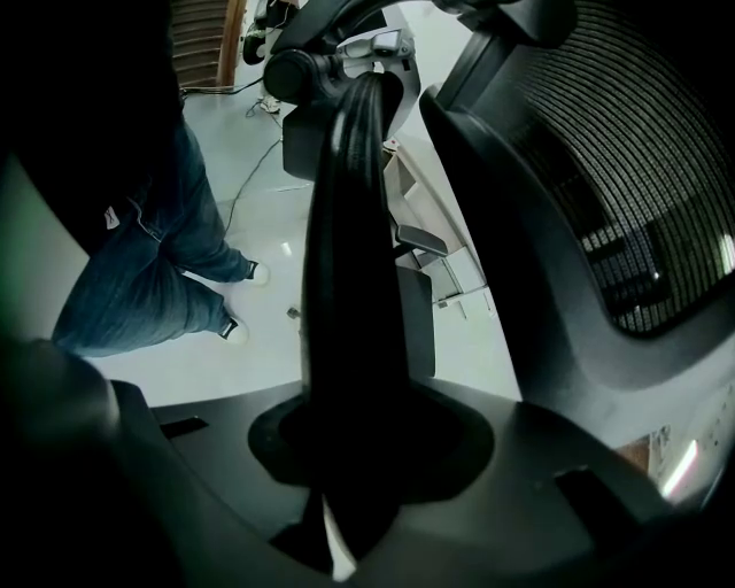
Q1. The spot at 459,330 vs the spot at 440,175, which is nearer the lens?
A1. The spot at 440,175

Q2. Could you check if the spot at 438,337 is closer to the camera than 2.4 m?
A2. Yes

Q3. Which is the closer of the two, the spot at 271,379 or the spot at 412,210?
A3. The spot at 271,379

